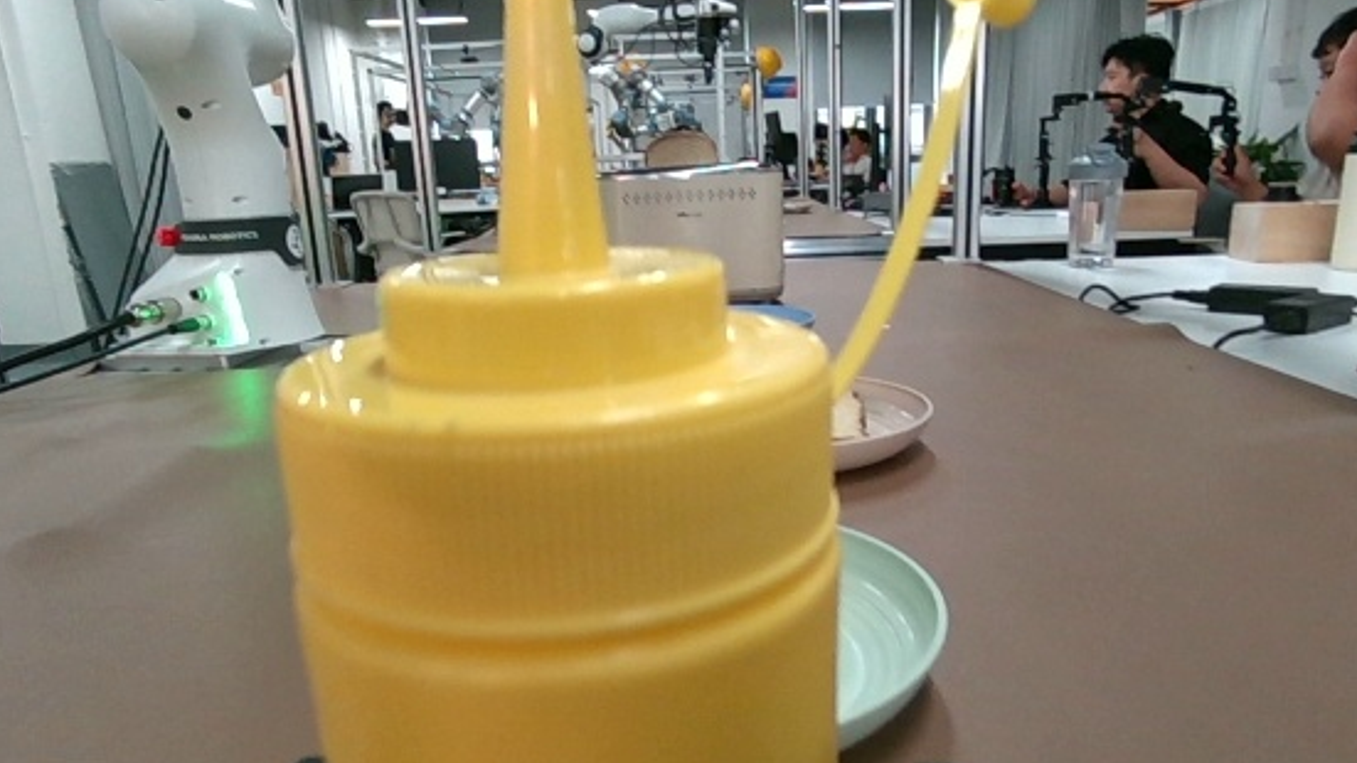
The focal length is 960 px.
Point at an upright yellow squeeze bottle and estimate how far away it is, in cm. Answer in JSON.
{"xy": [565, 655], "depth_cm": 8.3}
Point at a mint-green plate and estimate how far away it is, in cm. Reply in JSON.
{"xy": [880, 631], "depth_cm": 35.9}
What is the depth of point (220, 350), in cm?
100.5
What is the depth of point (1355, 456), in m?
0.569
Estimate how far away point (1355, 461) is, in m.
0.560
